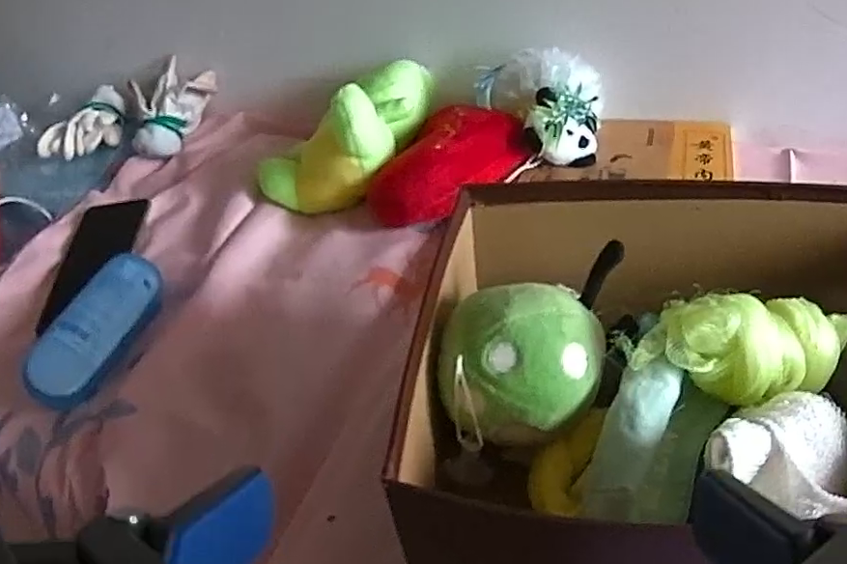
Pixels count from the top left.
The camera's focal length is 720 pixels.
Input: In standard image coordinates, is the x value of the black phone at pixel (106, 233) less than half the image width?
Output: yes
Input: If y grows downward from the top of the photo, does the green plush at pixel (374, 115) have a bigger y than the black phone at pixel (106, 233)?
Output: no
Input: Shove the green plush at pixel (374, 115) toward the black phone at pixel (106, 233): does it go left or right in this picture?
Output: left
